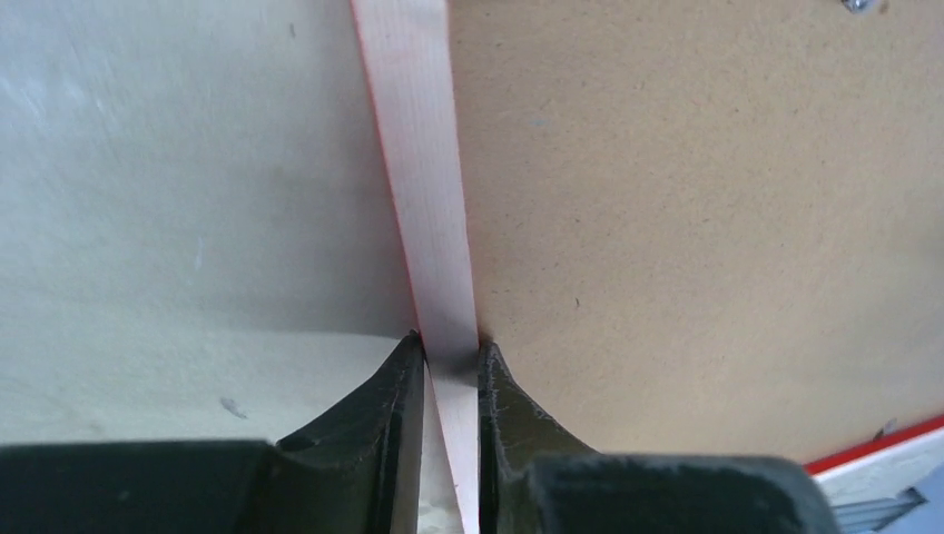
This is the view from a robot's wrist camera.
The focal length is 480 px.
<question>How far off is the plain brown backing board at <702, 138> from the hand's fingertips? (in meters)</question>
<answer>about 0.095 m</answer>
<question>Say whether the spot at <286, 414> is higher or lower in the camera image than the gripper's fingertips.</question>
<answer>lower</answer>
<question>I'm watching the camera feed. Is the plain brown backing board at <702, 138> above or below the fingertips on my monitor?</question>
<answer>above</answer>
